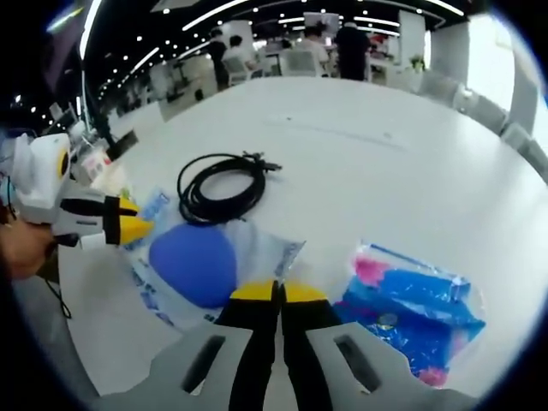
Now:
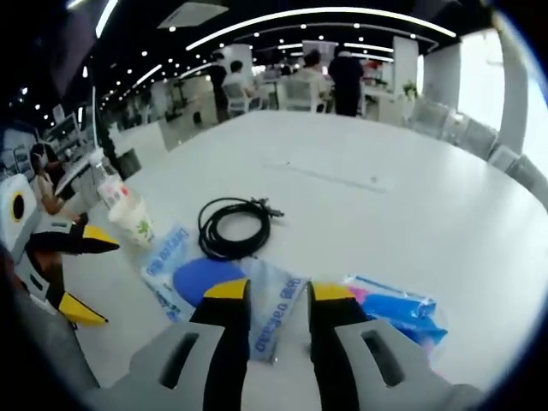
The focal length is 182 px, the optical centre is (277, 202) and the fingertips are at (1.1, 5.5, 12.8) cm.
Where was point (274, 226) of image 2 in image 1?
[270, 182]
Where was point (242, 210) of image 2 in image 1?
[232, 168]
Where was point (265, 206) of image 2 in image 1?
[259, 160]
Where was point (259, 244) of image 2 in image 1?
[249, 204]
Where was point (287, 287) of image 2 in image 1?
[282, 255]
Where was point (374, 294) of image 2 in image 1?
[395, 270]
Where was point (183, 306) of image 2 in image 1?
[159, 286]
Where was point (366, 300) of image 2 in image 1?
[384, 278]
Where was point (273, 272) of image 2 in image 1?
[267, 240]
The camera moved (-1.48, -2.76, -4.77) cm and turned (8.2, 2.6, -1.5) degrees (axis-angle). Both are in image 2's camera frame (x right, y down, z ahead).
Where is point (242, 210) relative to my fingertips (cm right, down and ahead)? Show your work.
Match in image 1: (232, 168)
Lens distortion: small
Without the rotation = (232, 168) rotated by (-8.2, -2.6, 1.5) degrees = (225, 193)
Shift in x = 225 − 242 = -17 px
Pixels from centre = 225 − 277 = -52 px
Depth = (focal length × move right − pixels from centre × move ahead) ÷ shift = (182 × (-1.48) − (-52) × (-4.77)) ÷ (-17) = (-269.36 − 248.04) ÷ (-17) = -517.4 ÷ (-17) = 30.4 cm
Right of the camera = (x − centre x) × depth ÷ focal length = (242 − 277) × 30.4 ÷ 182 = -5.8 cm
Down from the camera = (y − centre y) × depth ÷ focal length = (210 − 202) × 30.4 ÷ 182 = 1.3 cm
From the fingertips = (right, down, depth) − fingertips = (-5.8, 1.3, 30.4) − (1.1, 5.5, 12.8) = (-6.9, -4.2, 17.6) cm
Would closing now pinch that exact spot? no
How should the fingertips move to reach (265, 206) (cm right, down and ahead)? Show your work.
Match in image 1: (259, 160)
Lens distortion: small
Without the rotation = (259, 160) rotated by (-8.2, -2.6, 1.5) degrees = (252, 186)
Shift in y = 186 − 206 = -20 px
Pixels from centre = 186 − 202 = -16 px
Depth = (focal length × move down − pixels from centre × move ahead) ÷ shift = (182 × (-2.76) − (-16) × (-4.77)) ÷ (-20) = (-502.32 − 76.32) ÷ (-20) = -578.64 ÷ (-20) = 28.9 cm
Right of the camera = (x − centre x) × depth ÷ focal length = (265 − 277) × 28.9 ÷ 182 = -1.9 cm
Down from the camera = (y − centre y) × depth ÷ focal length = (206 − 202) × 28.9 ÷ 182 = 0.6 cm
From the fingertips = (right, down, depth) − fingertips = (-1.9, 0.6, 28.9) − (1.1, 5.5, 12.8) = (-3.0, -4.9, 16.1) cm
Would closing now pinch that exact spot? no
